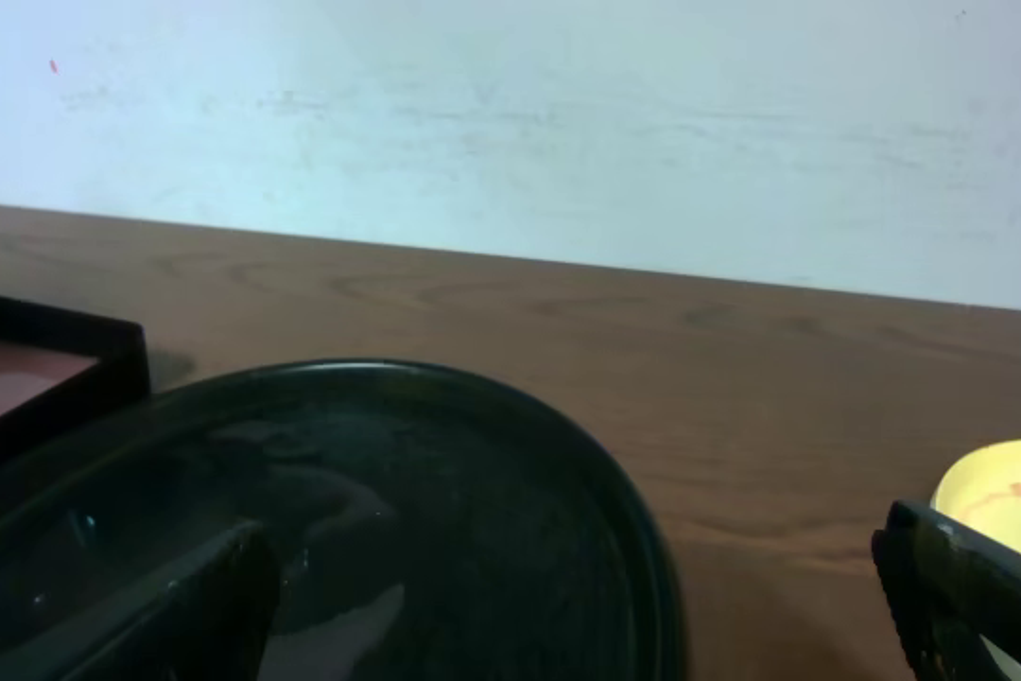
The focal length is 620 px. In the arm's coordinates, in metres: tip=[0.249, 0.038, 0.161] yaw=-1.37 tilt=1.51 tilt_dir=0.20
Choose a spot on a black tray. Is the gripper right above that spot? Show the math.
Black tray: at (454, 517)
Going straight down, the gripper lands: below the picture
Gap right in the picture ~ -0.052 m
Gap up in the picture ~ 0.169 m
Picture right, in the arm's axes = (cos(yaw), sin(yaw)) = (cos(-1.37), sin(-1.37)) = (0.199, -0.980)
Picture up, in the arm's axes = (-sin(yaw), cos(yaw)) = (0.980, 0.199)
Move = gap right * picture right + gap up * picture up = -0.052 * (0.199, -0.980) + 0.169 * (0.980, 0.199) = (0.155, 0.085) m
New position = tip + move = (0.249, 0.038) + (0.155, 0.085) = (0.404, 0.123) m
Length of the move = sqrt(0.155**2 + 0.085**2) = 0.177 m
Lined up (within 0.02 m)? 0.177 >= 0.02, so no
